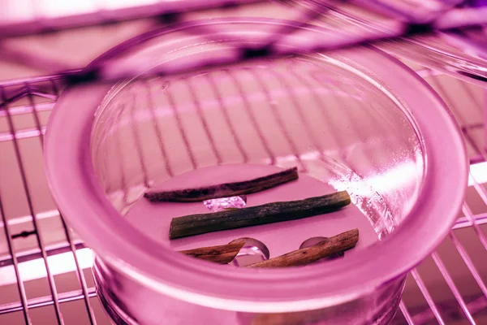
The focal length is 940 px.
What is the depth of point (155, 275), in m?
0.51
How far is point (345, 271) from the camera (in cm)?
52.5
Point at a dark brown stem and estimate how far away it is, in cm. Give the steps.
Position in the image: (256, 215)
Edge pixels: (169, 230), (349, 199)
Size in the image = √((349 - 169)² + (230 - 199)²) = 183 px
Actual size ≈ 13.0 cm
Depth = focal length × actual size / size in the image = 940 × 13.0 / 183 = 66.8 cm
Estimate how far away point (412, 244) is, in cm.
54.0
